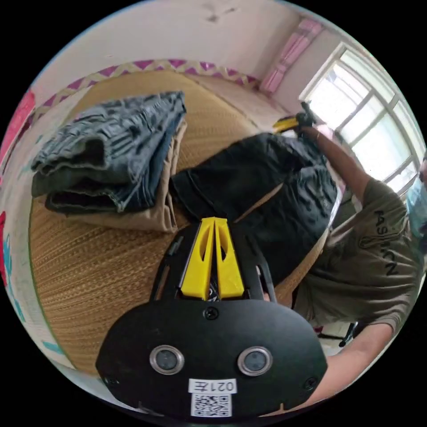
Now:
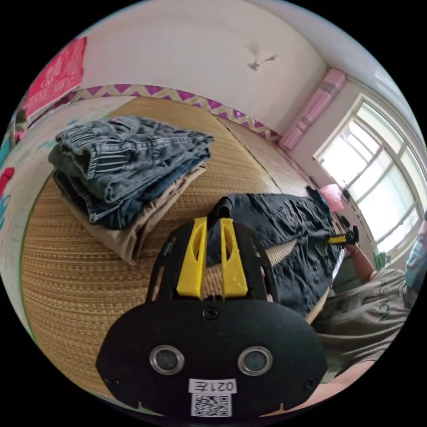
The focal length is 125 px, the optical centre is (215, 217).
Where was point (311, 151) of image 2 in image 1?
[296, 93]
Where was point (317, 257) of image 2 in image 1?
[310, 197]
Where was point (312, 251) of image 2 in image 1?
[305, 191]
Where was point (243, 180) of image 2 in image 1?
[216, 127]
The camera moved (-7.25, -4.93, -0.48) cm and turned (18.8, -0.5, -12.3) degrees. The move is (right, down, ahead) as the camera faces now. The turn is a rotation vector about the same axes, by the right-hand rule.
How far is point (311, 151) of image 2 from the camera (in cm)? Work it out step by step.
In image 1: (296, 93)
Lens distortion: too large to triangulate
Depth ≈ 232.8 cm
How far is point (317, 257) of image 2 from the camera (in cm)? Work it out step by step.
In image 1: (310, 197)
Lens distortion: too large to triangulate
Depth ≈ 65.6 cm
